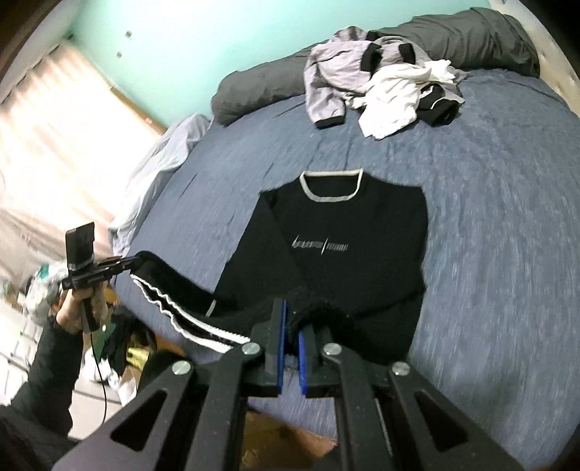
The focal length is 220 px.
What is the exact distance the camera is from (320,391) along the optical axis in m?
0.064

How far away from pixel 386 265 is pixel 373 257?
0.028 m

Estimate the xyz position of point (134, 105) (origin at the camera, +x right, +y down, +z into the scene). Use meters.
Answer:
(-1.429, -1.300, 1.364)

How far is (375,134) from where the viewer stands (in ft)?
1.613

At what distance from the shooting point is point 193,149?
4.073ft

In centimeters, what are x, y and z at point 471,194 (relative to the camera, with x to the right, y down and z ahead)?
(33.2, -9.6, 29.7)

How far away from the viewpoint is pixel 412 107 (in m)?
0.426

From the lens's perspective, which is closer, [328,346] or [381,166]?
[328,346]

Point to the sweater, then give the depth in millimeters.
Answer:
(344, 225), 408 millimeters

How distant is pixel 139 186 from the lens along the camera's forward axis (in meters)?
1.192

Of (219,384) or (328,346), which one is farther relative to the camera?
(328,346)

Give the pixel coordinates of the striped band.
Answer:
(174,312)

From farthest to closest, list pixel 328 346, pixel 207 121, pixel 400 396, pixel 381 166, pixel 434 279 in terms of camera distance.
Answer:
1. pixel 207 121
2. pixel 381 166
3. pixel 434 279
4. pixel 328 346
5. pixel 400 396

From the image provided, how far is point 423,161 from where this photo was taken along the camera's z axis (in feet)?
1.272

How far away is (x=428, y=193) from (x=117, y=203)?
6.917 feet

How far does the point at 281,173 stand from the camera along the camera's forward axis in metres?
0.620

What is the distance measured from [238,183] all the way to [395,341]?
654 millimetres

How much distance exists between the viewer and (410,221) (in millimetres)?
340

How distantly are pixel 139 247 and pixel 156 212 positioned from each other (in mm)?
217
